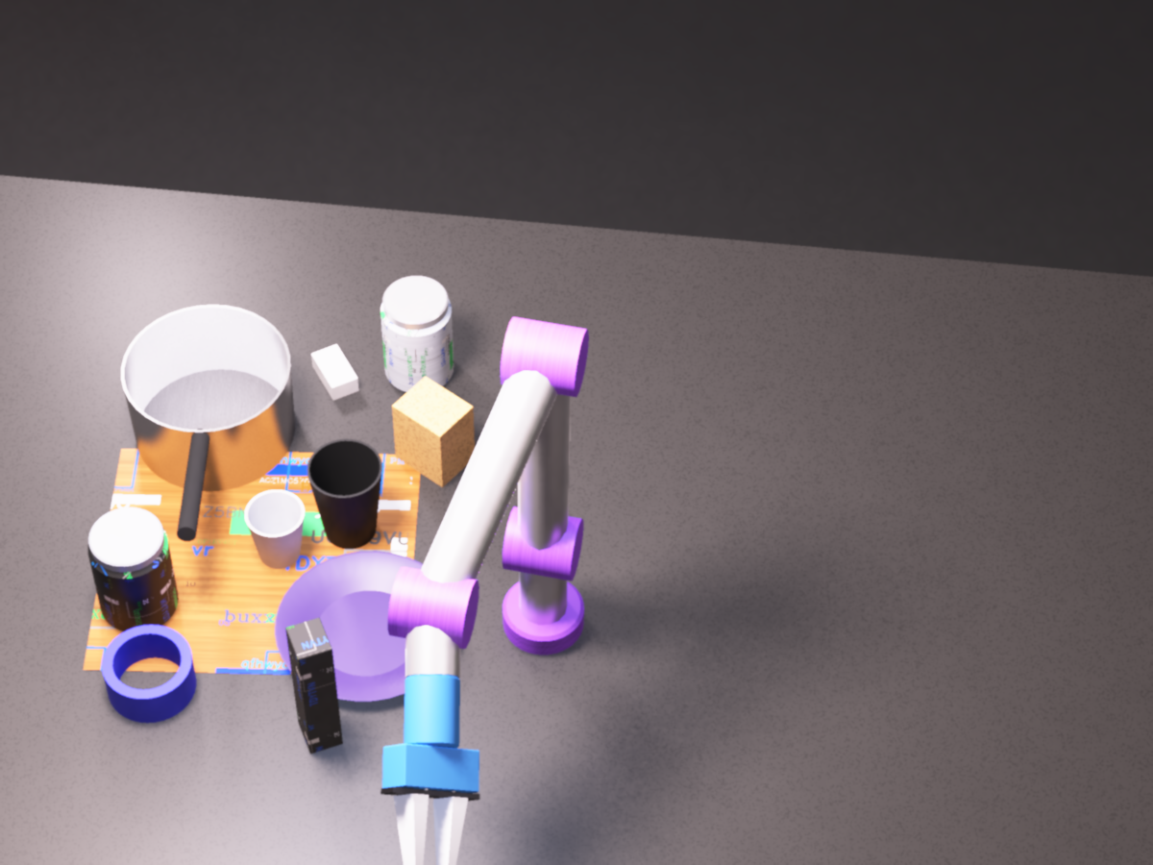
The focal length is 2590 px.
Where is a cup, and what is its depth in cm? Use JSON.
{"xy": [347, 490], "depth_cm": 305.3}
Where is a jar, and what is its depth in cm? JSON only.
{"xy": [133, 569], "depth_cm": 286.8}
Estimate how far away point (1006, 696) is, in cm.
291.6
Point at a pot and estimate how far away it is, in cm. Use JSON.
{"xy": [209, 401], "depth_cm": 317.8}
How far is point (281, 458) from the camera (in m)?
3.12
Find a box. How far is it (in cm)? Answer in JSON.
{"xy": [433, 432], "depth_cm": 303.0}
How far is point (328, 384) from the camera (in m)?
3.18
